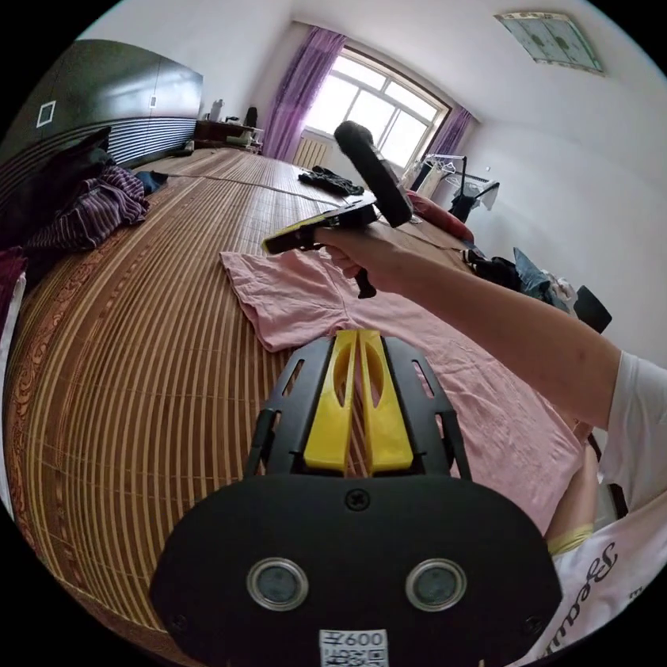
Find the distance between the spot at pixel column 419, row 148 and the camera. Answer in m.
Approx. 4.752m
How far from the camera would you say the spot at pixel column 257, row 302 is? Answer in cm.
Approx. 44.5cm
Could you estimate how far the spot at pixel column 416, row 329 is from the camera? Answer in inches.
Approx. 23.4in
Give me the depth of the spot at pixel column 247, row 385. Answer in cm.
Approx. 33.5cm
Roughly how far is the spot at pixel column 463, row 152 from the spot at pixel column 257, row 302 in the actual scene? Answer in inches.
Approx. 309.1in
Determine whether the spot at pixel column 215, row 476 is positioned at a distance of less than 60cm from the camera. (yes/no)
Yes
